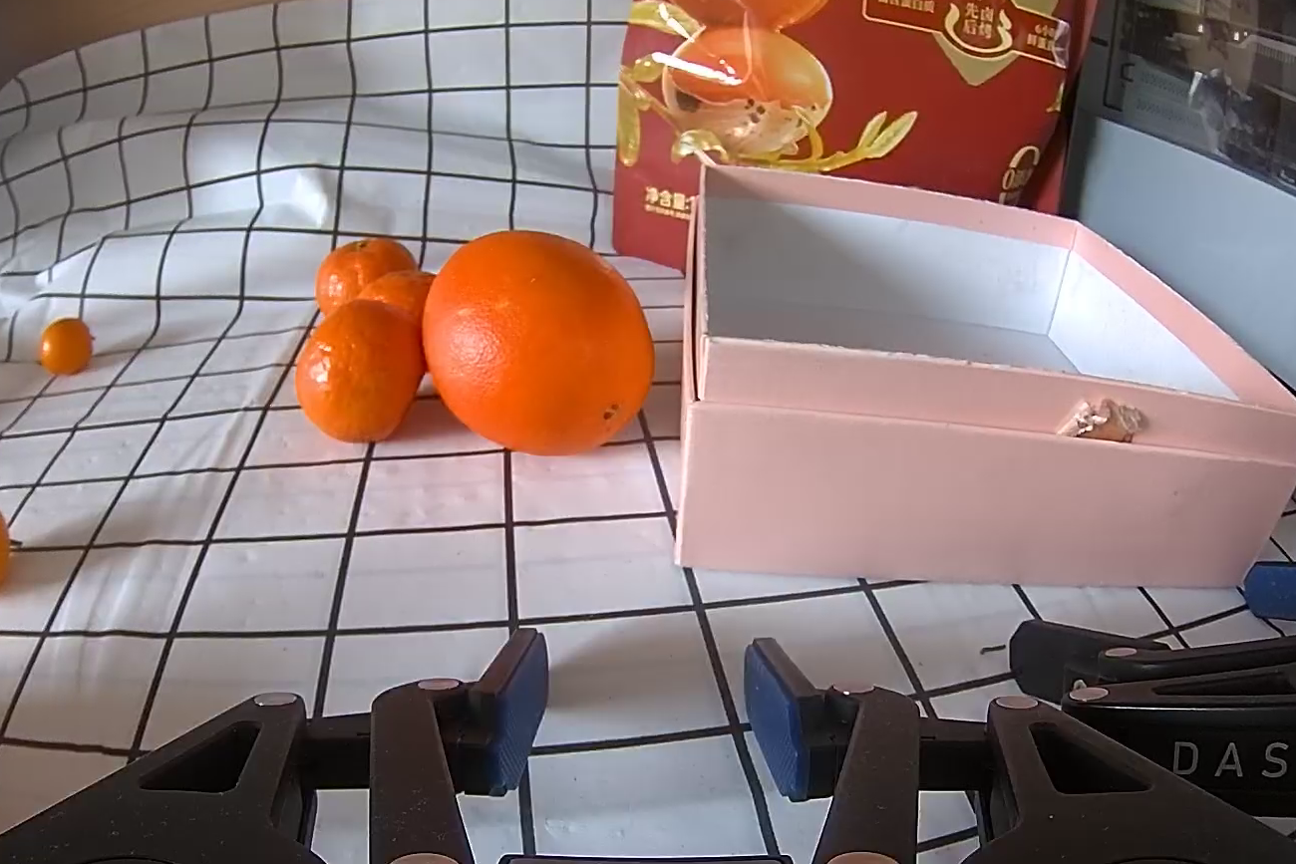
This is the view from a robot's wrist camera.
Compared to 9.9 centimetres, is the large orange at (537, 337) wider? Write 1 for yes and 0 for no.
Answer: 0
Measure how far the large orange at (537, 337) and the pink box at (891, 355) are from each other.
Answer: approx. 9.7 centimetres
Camera distance of the pink box?
Answer: approx. 16.7 centimetres
